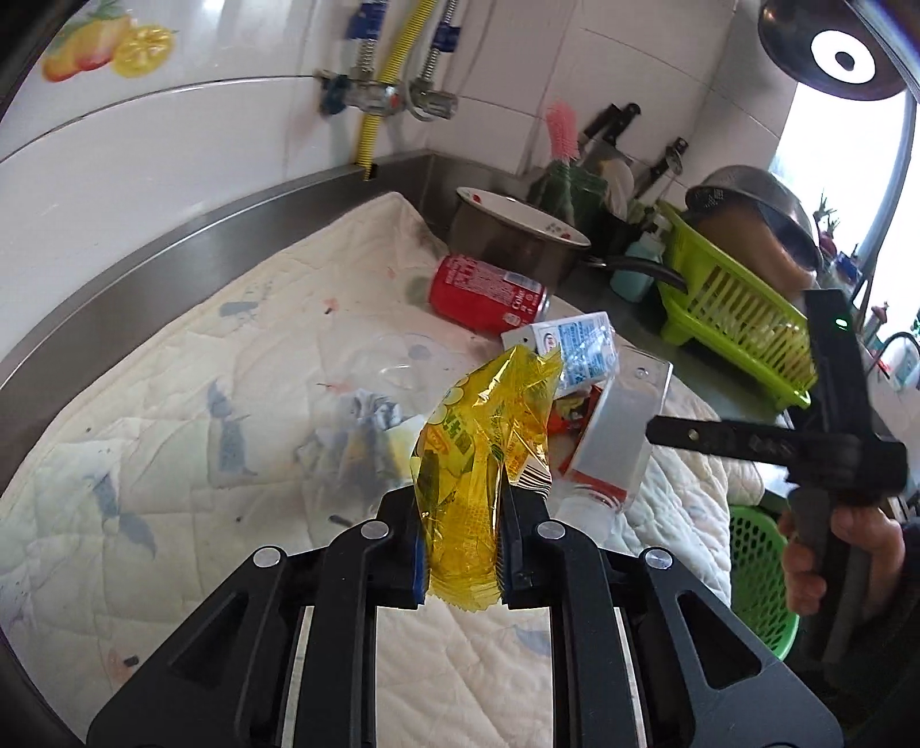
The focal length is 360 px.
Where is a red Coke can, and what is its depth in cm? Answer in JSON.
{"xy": [477, 294], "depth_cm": 32.3}
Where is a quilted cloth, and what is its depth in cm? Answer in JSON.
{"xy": [193, 458], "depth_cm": 18.5}
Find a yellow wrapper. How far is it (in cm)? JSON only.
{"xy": [487, 424], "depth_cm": 10.4}
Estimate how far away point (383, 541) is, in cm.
7.1
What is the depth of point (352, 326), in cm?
32.2
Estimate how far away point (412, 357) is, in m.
0.314
